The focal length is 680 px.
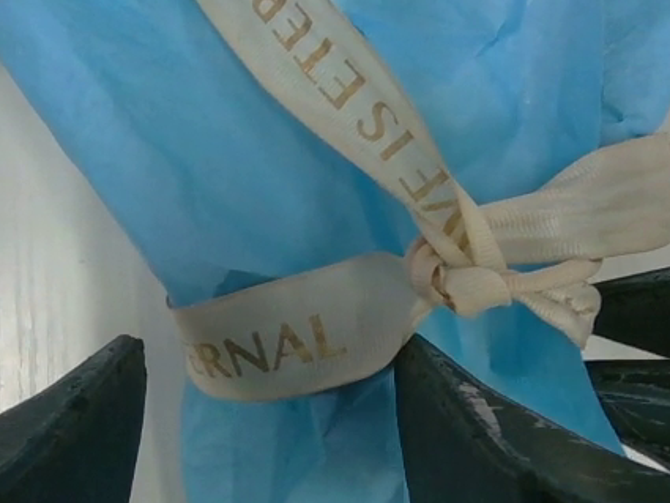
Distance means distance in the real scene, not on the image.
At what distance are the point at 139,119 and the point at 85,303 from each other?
76 mm

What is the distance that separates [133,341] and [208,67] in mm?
60

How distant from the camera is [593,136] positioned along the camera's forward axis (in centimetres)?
16.6

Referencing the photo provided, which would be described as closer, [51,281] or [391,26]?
[391,26]

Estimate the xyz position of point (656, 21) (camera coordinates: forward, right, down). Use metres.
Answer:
(0.185, 0.083, -0.060)

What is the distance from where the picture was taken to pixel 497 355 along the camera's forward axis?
15.0 centimetres

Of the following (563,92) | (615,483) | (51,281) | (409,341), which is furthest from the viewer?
(51,281)

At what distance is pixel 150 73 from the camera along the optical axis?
14.4 cm

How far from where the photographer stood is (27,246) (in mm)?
194

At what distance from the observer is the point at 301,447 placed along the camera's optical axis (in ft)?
0.522

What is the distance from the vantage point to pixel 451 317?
0.492 ft

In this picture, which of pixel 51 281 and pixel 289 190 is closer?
pixel 289 190

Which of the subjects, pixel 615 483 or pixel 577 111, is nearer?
pixel 615 483

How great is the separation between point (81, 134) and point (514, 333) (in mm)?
103

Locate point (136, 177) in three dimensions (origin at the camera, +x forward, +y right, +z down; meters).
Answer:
(0.146, -0.044, -0.016)

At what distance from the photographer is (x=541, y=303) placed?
0.141 meters

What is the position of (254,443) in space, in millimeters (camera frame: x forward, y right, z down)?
(159, -19, 46)

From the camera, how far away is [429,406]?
11.5cm

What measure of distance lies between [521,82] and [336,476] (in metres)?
0.100

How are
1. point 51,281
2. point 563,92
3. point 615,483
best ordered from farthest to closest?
point 51,281 → point 563,92 → point 615,483

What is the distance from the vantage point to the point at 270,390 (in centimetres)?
14.9

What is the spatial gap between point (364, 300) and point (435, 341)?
0.060ft

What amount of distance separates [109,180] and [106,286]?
6.3cm
